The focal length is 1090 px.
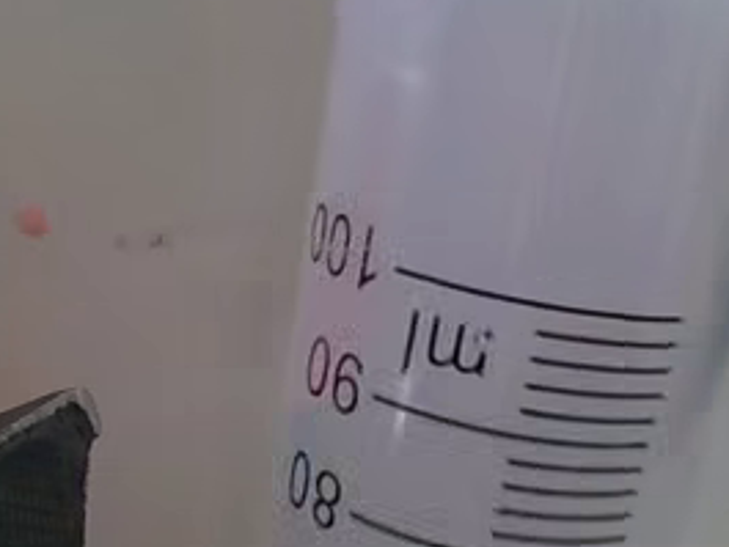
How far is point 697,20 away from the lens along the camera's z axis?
8.1 cm

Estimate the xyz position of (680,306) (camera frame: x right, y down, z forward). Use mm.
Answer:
(24, 3, 83)

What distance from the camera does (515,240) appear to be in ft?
0.26

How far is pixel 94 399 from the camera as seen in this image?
0.11 m

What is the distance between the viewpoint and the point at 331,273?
0.08m

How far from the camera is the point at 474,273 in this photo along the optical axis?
0.08 metres

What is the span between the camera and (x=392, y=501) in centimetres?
8.3

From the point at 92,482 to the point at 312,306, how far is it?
0.131 feet

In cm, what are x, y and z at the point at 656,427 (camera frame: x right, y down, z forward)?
(2.3, 1.2, 8.4)

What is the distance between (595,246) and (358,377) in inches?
0.80

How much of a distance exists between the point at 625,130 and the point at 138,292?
0.06 meters

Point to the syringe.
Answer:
[513, 490]

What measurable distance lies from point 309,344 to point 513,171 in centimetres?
2.1

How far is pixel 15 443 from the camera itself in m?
0.09

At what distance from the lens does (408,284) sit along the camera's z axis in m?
0.08
